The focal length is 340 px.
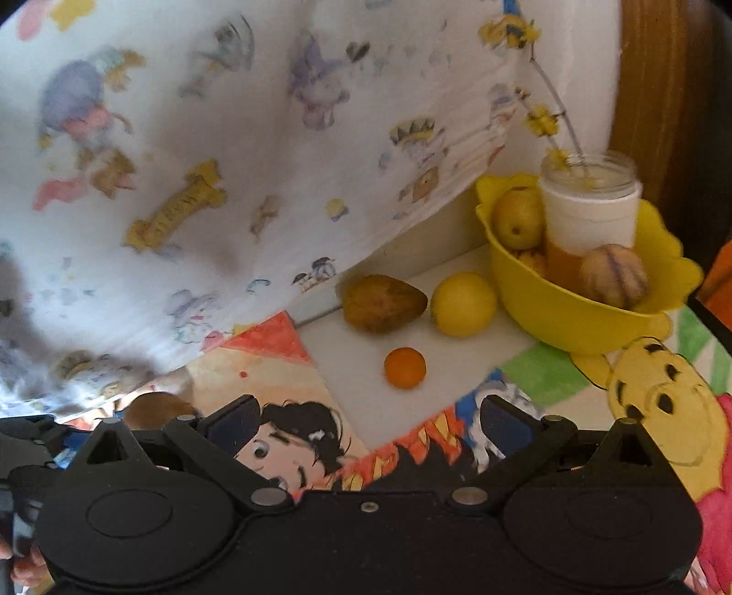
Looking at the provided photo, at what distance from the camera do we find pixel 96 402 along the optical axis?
0.710 feet

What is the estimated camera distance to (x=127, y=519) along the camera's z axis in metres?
0.040

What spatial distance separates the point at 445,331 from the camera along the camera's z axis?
11.32 inches

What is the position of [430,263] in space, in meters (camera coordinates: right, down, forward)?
(0.065, -0.055, 0.362)

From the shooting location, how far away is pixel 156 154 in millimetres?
141

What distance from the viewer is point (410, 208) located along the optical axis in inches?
10.46

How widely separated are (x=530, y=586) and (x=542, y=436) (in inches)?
1.90

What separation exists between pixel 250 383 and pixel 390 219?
18.2 cm

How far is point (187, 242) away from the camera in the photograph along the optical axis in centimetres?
18.4

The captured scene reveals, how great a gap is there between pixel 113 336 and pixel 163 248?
3.11 inches

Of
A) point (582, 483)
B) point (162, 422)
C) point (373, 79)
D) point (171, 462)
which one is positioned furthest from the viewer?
point (162, 422)

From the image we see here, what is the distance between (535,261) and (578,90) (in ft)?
0.747

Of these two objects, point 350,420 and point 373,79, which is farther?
point 350,420

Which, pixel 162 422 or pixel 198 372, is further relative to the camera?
pixel 198 372

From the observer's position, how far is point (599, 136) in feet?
0.938

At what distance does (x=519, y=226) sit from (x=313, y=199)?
172 millimetres

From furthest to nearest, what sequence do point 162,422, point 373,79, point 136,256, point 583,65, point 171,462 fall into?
1. point 583,65
2. point 162,422
3. point 373,79
4. point 136,256
5. point 171,462

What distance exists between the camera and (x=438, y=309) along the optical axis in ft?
0.932

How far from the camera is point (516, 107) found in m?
0.242

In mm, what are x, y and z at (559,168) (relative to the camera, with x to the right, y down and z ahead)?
(144, -111, 214)

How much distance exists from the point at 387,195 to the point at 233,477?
0.744 ft

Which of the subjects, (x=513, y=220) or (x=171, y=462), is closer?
(x=171, y=462)

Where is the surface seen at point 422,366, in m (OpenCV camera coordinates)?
(0.041, 0.040, 0.264)
